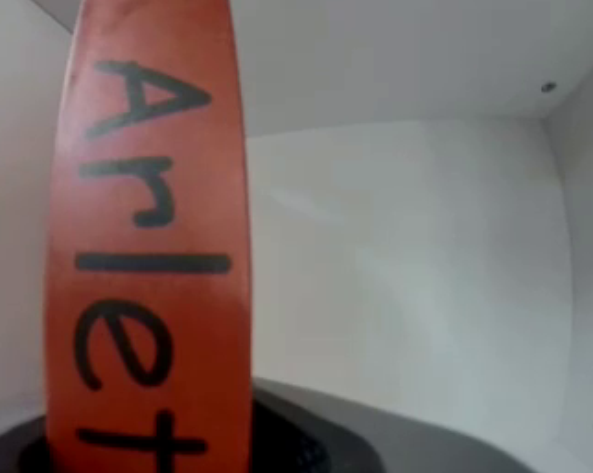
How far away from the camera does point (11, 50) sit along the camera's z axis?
7.2 centimetres

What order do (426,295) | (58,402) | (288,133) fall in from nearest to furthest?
1. (58,402)
2. (426,295)
3. (288,133)

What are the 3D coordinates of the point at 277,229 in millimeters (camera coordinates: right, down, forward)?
(-17, -7, 252)

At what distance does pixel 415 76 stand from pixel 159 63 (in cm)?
20.6

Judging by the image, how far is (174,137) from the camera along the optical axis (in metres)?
0.062

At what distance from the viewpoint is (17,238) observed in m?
0.081

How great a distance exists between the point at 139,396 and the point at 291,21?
0.638ft

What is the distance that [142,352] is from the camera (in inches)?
2.08

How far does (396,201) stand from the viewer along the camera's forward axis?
0.250m

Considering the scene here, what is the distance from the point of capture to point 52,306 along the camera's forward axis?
4.6cm

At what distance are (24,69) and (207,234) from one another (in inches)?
5.41

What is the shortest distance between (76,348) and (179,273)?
3.1cm

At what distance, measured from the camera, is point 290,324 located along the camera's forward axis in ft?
0.785

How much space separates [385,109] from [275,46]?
120 mm

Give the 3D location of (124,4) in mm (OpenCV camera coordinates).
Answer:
(-47, -76, 61)

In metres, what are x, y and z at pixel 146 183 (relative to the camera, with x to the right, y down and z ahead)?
(-0.034, -0.013, 0.058)

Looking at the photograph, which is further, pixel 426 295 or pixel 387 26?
pixel 426 295

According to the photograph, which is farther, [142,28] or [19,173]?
[19,173]

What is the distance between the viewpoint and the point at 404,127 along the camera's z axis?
26.1cm

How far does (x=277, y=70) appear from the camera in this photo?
18.7 centimetres

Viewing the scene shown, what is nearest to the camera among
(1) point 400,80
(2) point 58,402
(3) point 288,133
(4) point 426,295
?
(2) point 58,402

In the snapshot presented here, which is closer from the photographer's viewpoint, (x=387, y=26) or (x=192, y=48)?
(x=192, y=48)

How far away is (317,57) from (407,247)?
0.162m
